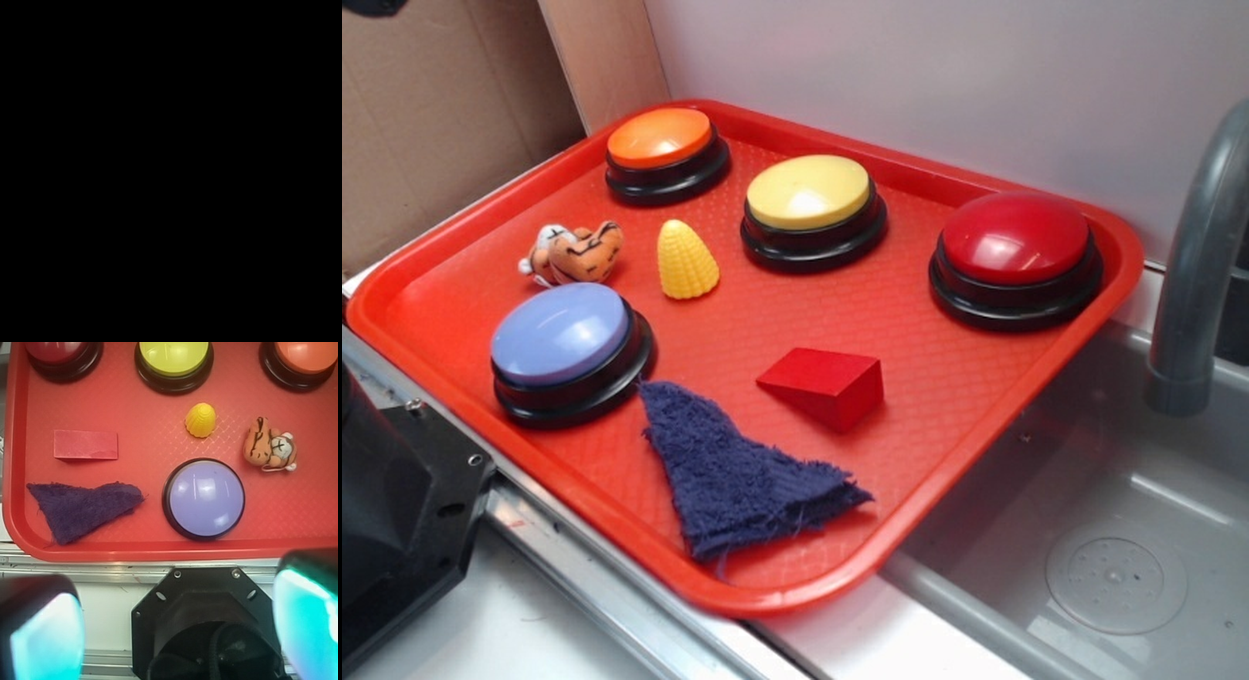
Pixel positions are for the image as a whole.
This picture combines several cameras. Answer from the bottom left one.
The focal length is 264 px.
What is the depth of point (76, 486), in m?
0.283
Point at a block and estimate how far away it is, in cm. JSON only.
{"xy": [85, 445], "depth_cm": 27.2}
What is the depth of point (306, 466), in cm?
28.8
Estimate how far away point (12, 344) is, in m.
0.277
